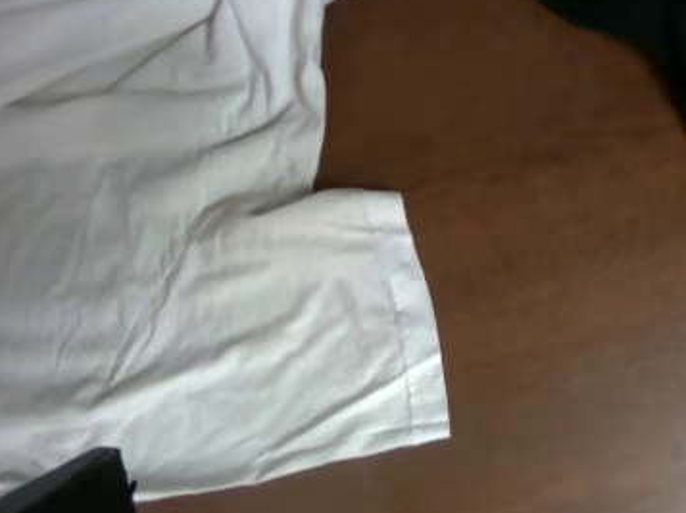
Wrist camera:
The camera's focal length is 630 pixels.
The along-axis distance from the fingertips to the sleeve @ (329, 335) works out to 24 cm.
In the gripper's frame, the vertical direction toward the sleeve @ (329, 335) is down.
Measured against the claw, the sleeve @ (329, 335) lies left.
